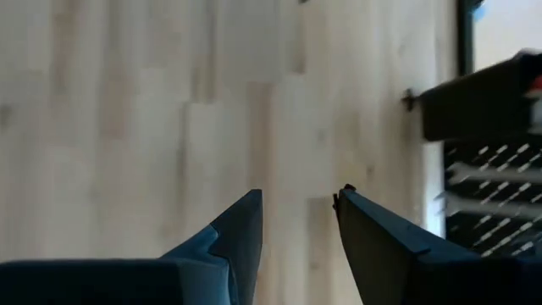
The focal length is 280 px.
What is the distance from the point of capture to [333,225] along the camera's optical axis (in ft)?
1.340

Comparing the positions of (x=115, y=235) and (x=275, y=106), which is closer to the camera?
(x=115, y=235)

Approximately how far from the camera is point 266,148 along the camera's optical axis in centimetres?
37.6

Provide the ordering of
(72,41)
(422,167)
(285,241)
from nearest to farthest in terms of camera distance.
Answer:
(72,41) < (285,241) < (422,167)

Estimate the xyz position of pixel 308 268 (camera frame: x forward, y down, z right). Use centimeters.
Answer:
(39.2, 16.5, 4.6)

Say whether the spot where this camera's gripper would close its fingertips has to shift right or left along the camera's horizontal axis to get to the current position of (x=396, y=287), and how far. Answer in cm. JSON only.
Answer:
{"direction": "right", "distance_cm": 1.8}

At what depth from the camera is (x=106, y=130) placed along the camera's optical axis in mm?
311

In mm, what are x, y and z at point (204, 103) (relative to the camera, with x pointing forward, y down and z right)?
(350, -63, -92)

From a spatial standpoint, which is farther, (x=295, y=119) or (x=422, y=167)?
(x=422, y=167)

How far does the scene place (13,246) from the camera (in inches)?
10.97

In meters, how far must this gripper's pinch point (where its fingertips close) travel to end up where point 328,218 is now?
0.314

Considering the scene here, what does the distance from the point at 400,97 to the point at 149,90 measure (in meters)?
0.388

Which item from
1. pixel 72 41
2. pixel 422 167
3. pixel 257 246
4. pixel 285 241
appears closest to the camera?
pixel 257 246

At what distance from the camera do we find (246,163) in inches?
14.40

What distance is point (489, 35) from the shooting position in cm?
55.2

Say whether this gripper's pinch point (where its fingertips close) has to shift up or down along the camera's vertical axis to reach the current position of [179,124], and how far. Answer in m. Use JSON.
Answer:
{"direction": "up", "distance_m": 0.055}

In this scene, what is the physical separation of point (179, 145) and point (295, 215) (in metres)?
0.184

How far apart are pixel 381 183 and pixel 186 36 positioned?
0.358 m

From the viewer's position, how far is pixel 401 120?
18.15 inches

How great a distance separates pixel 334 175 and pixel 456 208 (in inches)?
8.32

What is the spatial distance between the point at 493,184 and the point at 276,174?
32.4 cm

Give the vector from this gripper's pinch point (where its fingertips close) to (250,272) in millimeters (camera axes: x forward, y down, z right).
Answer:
(-28, 17, -18)

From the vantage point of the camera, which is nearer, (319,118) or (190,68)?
(190,68)

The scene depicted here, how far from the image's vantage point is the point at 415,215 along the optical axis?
465mm

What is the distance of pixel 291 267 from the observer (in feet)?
1.259

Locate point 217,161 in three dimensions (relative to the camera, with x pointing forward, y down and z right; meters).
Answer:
(0.353, 0.010, -0.077)

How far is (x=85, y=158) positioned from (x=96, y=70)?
100mm
